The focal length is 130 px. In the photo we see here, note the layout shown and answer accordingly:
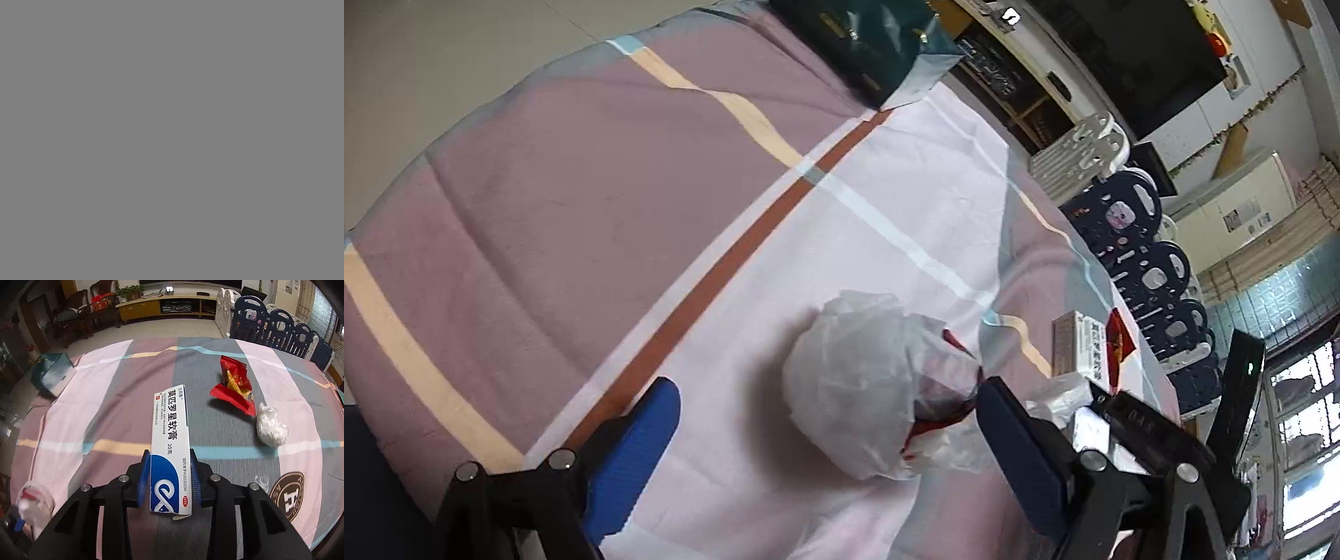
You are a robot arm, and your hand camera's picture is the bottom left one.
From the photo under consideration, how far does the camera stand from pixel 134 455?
0.497 feet

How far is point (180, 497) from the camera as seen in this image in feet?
0.313

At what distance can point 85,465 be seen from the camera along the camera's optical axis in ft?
0.470

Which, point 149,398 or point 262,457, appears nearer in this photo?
point 262,457

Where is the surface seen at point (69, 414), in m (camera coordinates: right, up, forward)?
(-0.187, 0.010, 0.192)

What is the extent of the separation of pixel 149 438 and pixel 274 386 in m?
0.247

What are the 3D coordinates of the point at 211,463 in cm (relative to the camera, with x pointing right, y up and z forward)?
(4.7, -5.0, 14.1)

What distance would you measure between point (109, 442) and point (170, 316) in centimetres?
215.4

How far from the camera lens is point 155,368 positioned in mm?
225

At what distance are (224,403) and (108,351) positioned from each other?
0.983 feet

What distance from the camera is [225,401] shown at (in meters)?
0.182

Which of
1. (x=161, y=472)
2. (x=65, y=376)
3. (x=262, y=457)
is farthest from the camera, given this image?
(x=65, y=376)

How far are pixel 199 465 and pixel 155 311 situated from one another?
2111mm

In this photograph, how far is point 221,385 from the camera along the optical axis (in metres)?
0.168

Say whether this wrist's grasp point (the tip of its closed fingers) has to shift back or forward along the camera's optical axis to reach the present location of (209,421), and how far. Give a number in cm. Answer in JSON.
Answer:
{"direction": "forward", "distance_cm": 3.9}

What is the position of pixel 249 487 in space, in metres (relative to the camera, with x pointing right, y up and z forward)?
(0.050, -0.042, 0.064)

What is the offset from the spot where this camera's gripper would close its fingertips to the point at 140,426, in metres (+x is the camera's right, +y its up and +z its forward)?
(-0.040, 0.028, 0.041)

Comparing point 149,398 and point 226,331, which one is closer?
point 149,398

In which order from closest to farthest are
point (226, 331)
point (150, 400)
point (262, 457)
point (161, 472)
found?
point (161, 472) < point (262, 457) < point (150, 400) < point (226, 331)

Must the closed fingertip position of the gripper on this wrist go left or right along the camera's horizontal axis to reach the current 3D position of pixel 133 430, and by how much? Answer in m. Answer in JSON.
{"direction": "left", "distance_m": 0.049}

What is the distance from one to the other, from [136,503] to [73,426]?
0.188m

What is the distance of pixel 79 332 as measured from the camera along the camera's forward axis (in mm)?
1762

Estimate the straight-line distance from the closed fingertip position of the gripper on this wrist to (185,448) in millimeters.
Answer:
22

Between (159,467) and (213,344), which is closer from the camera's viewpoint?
(159,467)

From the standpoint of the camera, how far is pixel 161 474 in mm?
112

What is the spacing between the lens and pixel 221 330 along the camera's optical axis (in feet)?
4.123

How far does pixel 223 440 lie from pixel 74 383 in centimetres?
31.6
